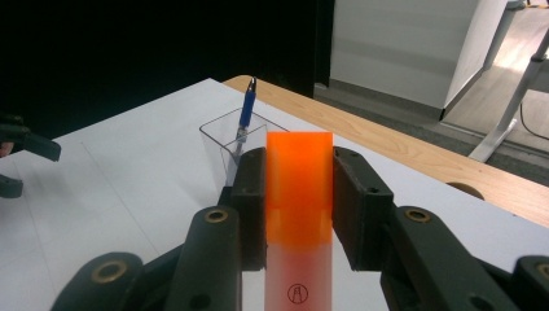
### Distance of the tube seen at (298, 214) from the lens in inches? Roughly is fine.
about 3 inches

### Tell me the distance from the viewpoint to the point at (122, 187). Report lengths in inches. Roughly is fine.
about 15 inches

### Which is closer to the camera if you compare the point at (229, 167) and the point at (174, 57)?
the point at (229, 167)

### camera to the point at (484, 49) distance pls
Report lengths in inches. Roughly is fine.
about 70 inches

